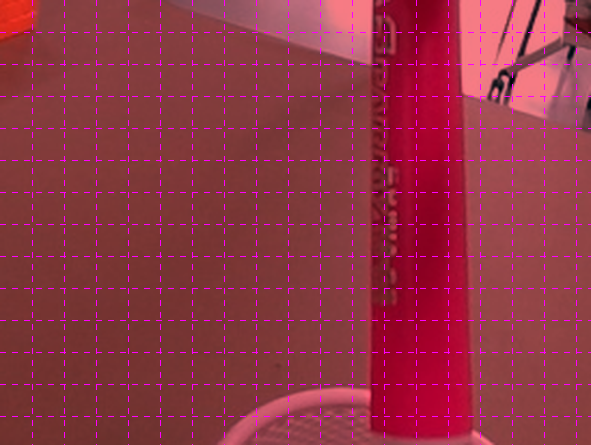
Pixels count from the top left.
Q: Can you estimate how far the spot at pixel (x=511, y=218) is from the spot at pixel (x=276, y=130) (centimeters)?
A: 17.8cm.
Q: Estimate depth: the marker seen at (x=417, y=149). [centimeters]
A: 11.9cm.
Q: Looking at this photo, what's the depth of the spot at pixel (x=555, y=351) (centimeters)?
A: 43.9cm.
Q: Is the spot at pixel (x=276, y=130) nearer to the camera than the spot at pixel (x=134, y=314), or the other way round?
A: The spot at pixel (x=134, y=314).
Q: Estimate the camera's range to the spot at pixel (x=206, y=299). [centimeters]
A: 41.9cm.
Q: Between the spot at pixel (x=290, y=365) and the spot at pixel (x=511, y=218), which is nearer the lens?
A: The spot at pixel (x=290, y=365).
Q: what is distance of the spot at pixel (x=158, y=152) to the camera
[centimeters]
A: 54.1cm.
